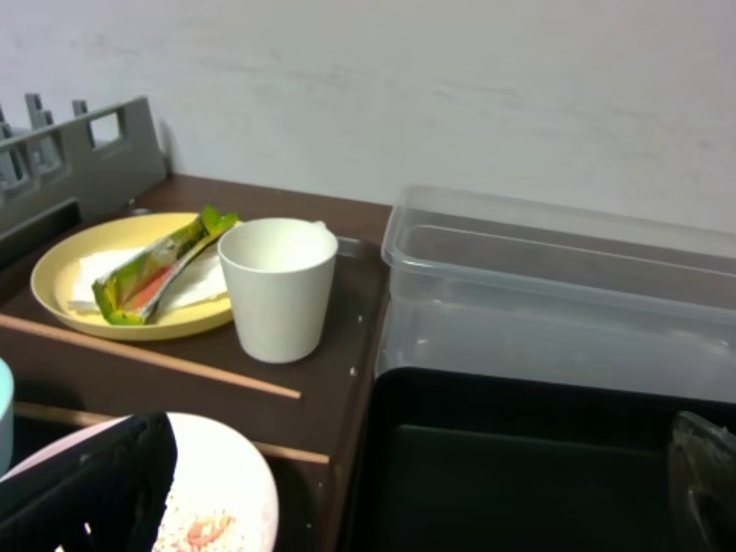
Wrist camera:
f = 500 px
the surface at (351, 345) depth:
0.38 meters
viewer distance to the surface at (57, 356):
0.35 meters
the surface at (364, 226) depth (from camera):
0.56 meters
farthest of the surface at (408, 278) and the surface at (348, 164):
The surface at (348, 164)
